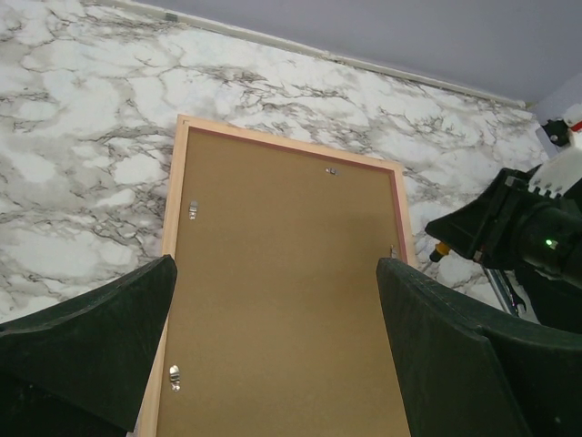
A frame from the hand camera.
What's the range from the camera to the spot at pixel (265, 161)? Use centimeters. ~47.3 centimetres
For this image, determine the depth of the spot at pixel (359, 289). Use centimeters. ~45.5 centimetres
Compute the depth of the spot at pixel (89, 390) in camera coordinates. Use centimeters. ~8.6 centimetres
Find out if the spot at pixel (55, 131) is farther than 73 centimetres from the camera
Answer yes or no. no
What is the distance between the camera and the spot at pixel (307, 307)? Use centimeters. ~41.9 centimetres
Compute the depth of the spot at pixel (172, 244) in camera coordinates. Use centimeters. ~38.6 centimetres
